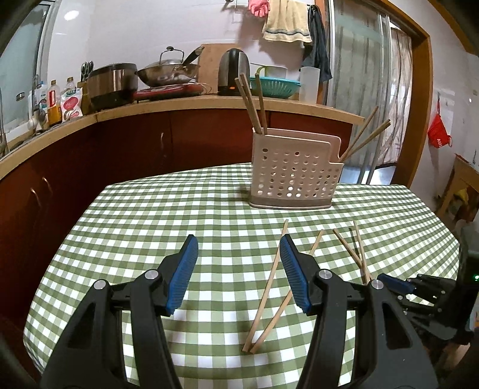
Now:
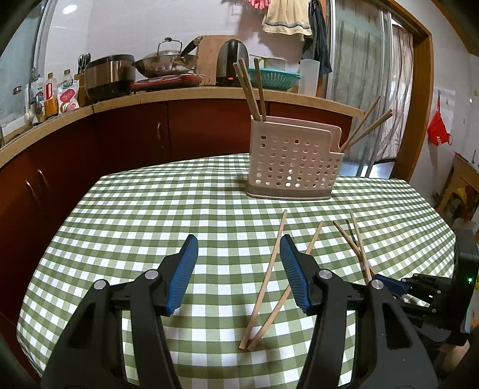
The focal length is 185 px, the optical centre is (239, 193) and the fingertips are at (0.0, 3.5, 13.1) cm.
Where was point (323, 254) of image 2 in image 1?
[322, 262]
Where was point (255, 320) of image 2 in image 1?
[258, 325]
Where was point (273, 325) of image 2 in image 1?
[274, 329]
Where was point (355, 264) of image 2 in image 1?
[354, 271]
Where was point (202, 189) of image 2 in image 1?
[206, 200]
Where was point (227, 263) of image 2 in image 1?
[231, 271]
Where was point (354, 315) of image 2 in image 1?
[354, 318]
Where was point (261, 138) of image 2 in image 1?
[263, 151]
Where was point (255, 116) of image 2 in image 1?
[256, 129]
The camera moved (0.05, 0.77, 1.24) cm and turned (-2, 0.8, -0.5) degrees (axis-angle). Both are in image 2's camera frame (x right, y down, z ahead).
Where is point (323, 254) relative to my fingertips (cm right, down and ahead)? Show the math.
Match in image 1: (322, 262)
Lens distortion: too large to triangulate
Estimated depth ~ 24.1 cm
Right of the camera ~ 12.3 cm
Down from the camera ~ 9.0 cm
From the fingertips = (right, down, depth) - fingertips = (12.3, 9.0, 24.1) - (0.0, 3.5, 13.1) = (12.3, 5.5, 11.0) cm
Between the fingers? no
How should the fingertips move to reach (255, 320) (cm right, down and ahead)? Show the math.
Match in image 1: (258, 325)
Lens distortion: too large to triangulate
Estimated depth ~ 16.2 cm
Right of the camera ~ 1.8 cm
Down from the camera ~ 13.6 cm
From the fingertips = (right, down, depth) - fingertips = (1.8, 13.6, 16.2) - (0.0, 3.5, 13.1) = (1.8, 10.1, 3.1) cm
Between the fingers? no
